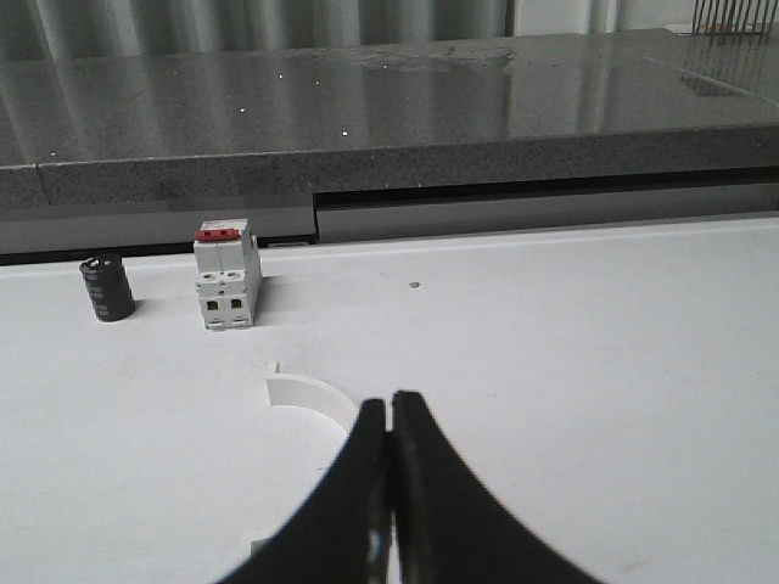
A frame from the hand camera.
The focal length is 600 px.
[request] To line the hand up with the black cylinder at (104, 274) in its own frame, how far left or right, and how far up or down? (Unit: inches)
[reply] left by 8.7 inches, down by 3.5 inches
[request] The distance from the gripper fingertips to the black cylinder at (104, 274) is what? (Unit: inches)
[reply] 16.1 inches
